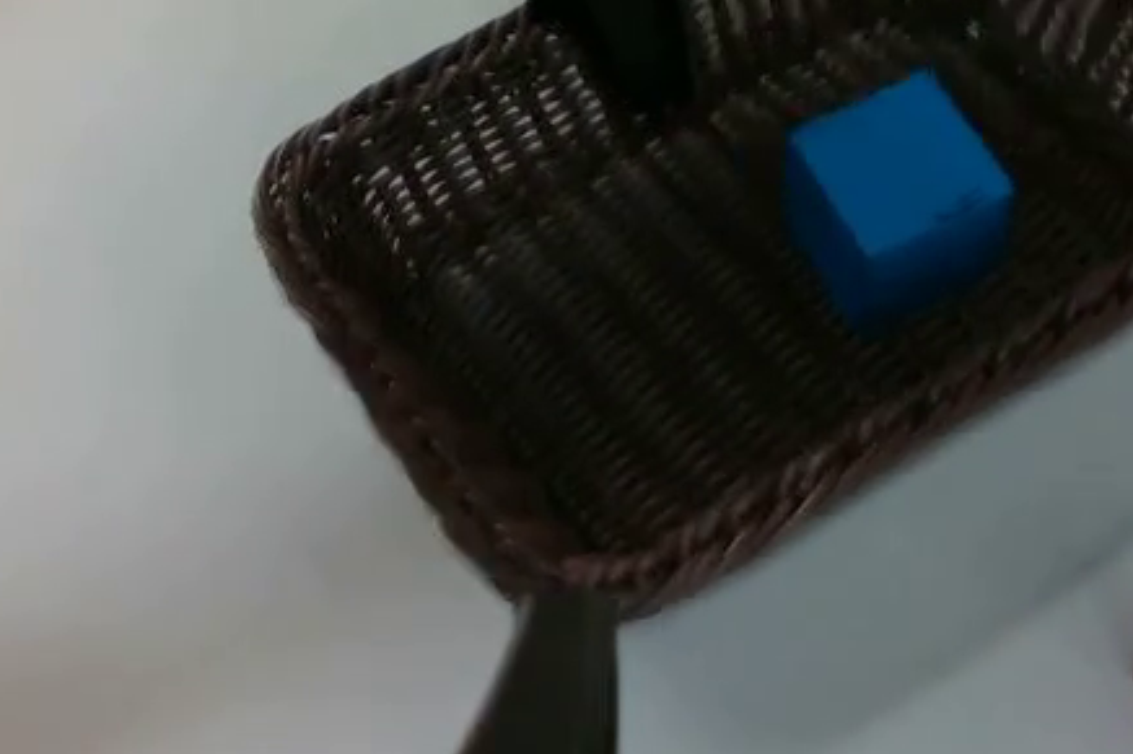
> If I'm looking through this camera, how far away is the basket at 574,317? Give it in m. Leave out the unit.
0.522
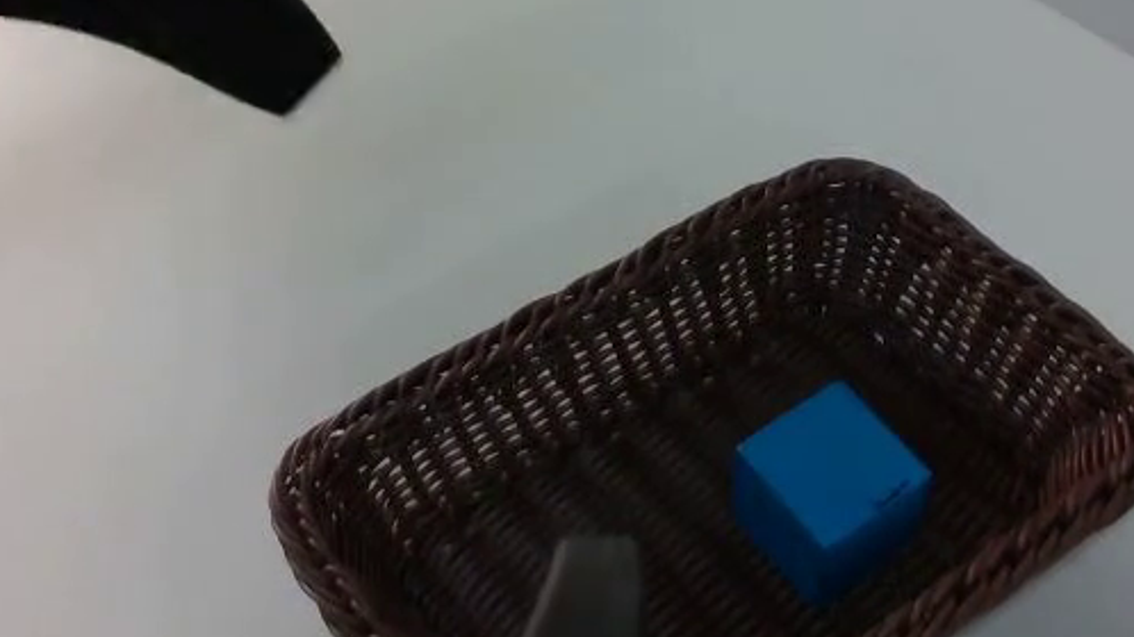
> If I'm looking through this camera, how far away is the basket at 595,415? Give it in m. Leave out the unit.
0.575
